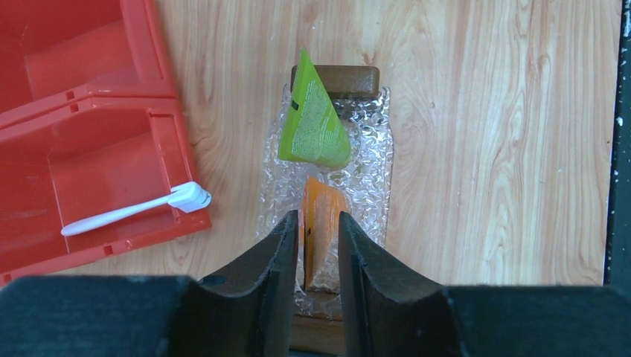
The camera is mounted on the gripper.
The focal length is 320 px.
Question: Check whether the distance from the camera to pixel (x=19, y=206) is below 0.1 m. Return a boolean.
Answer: False

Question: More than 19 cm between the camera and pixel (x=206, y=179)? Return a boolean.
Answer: True

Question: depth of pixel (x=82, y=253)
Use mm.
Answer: 238 mm.

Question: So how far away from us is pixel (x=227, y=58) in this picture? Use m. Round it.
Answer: 0.31 m.

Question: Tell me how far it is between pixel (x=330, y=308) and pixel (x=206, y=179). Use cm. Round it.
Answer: 17 cm.

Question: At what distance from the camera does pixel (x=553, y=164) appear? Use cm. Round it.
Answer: 27 cm.

